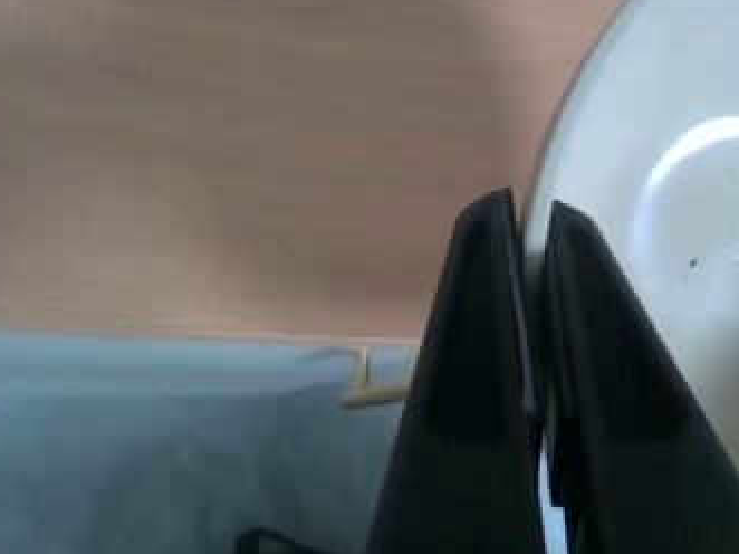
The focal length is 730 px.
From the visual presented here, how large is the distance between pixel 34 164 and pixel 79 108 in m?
0.018

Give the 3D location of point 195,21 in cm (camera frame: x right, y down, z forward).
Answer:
(-4.7, -7.0, 20.5)

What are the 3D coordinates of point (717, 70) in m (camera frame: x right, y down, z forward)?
(0.070, -0.042, 0.137)

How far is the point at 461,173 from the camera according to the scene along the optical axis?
0.730 feet

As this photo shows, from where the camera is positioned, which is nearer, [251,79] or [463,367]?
[463,367]

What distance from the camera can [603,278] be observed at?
0.090 metres

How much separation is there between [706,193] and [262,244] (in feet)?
0.366

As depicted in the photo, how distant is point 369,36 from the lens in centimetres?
22.4

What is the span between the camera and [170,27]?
203 mm

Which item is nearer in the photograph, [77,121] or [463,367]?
[463,367]

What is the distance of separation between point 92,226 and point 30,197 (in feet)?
0.049

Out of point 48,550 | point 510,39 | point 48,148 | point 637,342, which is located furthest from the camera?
point 48,550

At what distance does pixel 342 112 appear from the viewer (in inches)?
8.43

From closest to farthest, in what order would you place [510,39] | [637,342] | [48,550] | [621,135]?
1. [637,342]
2. [621,135]
3. [510,39]
4. [48,550]

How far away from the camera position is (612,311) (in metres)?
0.086

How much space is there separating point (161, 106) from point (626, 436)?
159mm

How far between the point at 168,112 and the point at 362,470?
84.5 cm

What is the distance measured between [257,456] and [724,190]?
2.820ft

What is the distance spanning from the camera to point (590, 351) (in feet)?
0.270

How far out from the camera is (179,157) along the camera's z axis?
0.195 meters

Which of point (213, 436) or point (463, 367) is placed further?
point (213, 436)

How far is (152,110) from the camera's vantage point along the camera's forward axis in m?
0.195

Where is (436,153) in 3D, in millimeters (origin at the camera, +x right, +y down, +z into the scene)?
(21, -38, 221)
